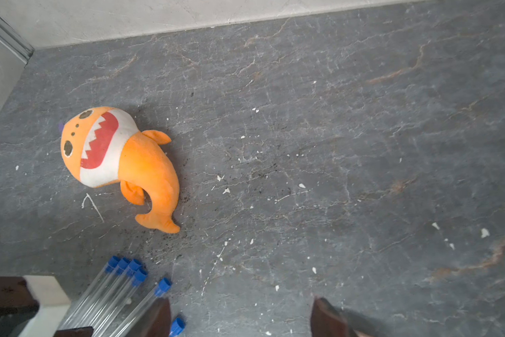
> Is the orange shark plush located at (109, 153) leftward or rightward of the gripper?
Left
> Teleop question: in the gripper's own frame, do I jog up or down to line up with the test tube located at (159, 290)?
Down
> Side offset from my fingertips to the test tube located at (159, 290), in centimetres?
Left: 11.3 centimetres
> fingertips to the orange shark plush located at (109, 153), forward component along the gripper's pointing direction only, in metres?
0.237 metres
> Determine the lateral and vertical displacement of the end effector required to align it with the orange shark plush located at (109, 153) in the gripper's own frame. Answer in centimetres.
Left: 19.1 centimetres; down: 2.8 centimetres
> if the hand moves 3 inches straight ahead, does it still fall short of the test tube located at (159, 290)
Yes
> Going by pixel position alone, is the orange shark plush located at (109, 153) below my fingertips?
No
